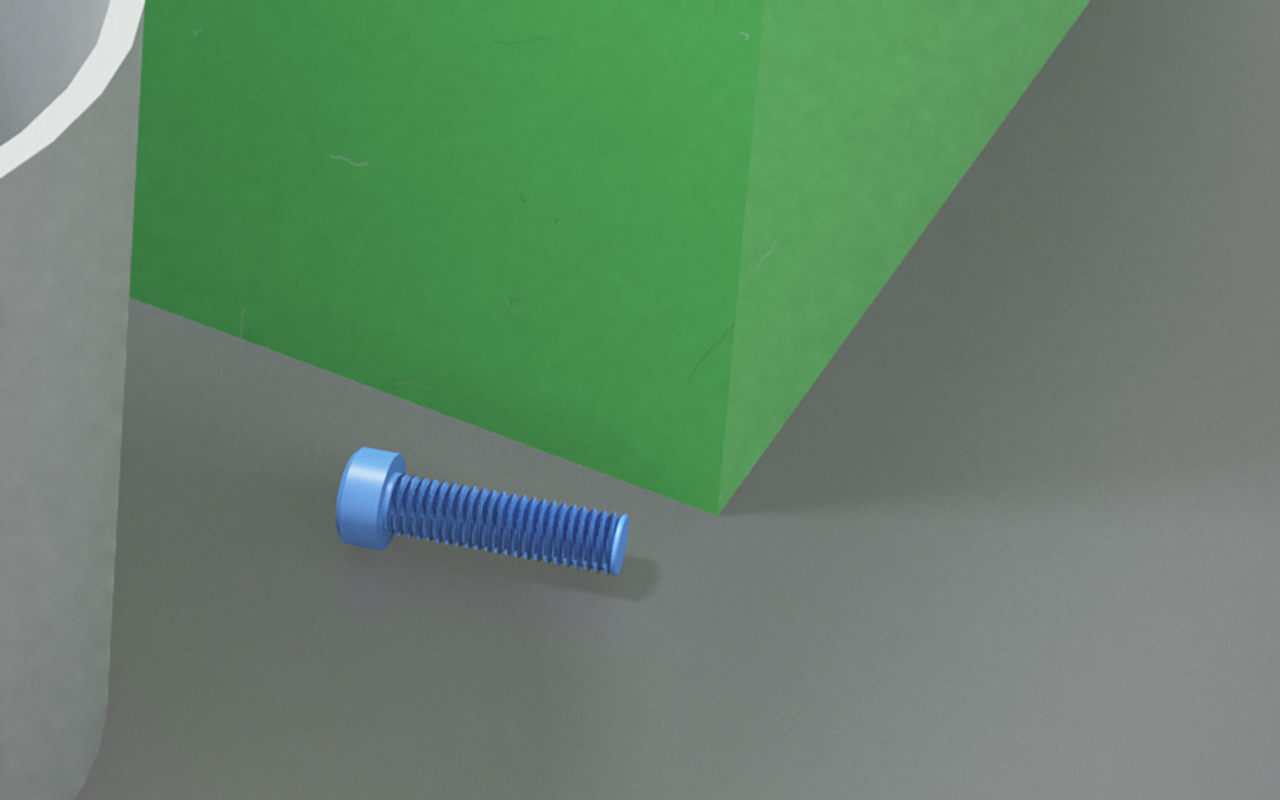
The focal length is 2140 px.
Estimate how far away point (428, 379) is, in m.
0.290
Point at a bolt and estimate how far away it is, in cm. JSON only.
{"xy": [470, 517], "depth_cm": 26.4}
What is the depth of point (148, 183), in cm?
29.4
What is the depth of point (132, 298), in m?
0.309
